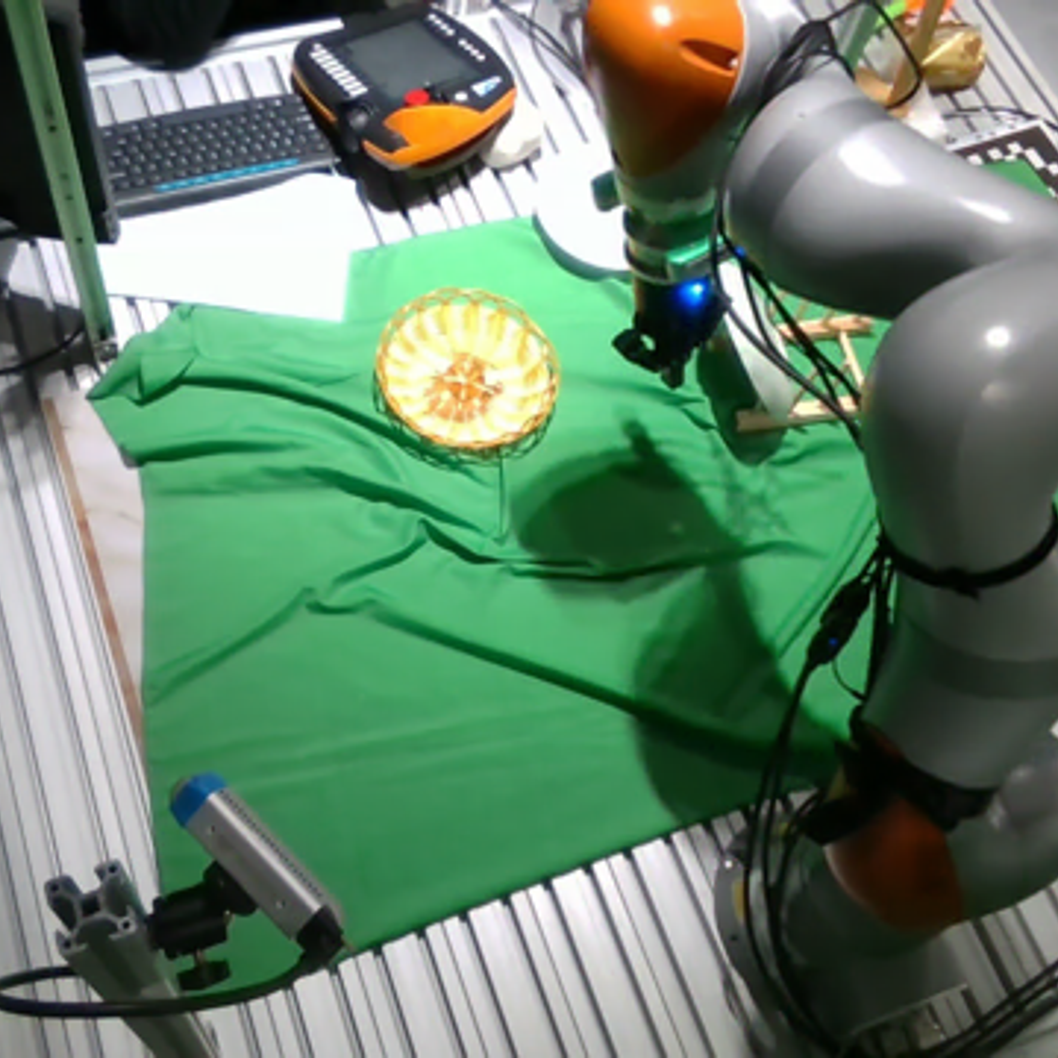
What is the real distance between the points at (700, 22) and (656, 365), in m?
0.38
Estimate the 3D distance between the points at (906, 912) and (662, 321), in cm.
56.9
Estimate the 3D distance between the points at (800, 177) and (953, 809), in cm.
44.0
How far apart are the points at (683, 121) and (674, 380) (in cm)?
34.9
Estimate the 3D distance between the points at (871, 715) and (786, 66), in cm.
50.0
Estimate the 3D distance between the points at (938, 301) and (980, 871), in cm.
41.0
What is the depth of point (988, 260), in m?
0.84
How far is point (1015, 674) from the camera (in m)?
0.86
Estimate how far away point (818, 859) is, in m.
0.99
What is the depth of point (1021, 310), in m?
0.76
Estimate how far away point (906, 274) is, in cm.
87.4
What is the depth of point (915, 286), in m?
0.88
